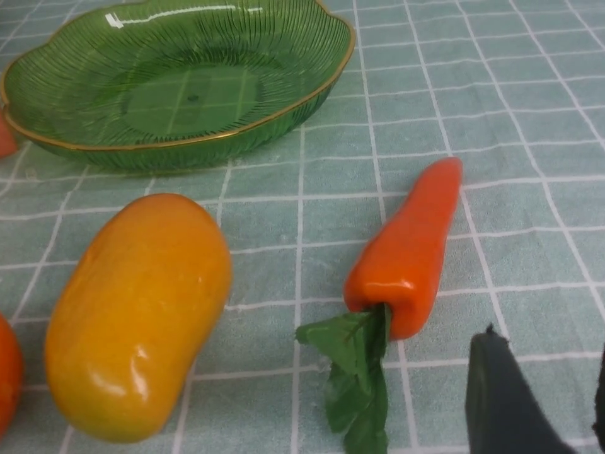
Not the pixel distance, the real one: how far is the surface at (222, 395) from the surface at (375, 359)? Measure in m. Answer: 0.071 metres.
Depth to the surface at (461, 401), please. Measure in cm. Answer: 23.9 centimetres.
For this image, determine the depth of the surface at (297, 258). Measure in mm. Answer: 312 millimetres.
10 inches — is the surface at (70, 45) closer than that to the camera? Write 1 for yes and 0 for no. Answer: 0
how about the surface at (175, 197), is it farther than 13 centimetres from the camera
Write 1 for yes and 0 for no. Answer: 1
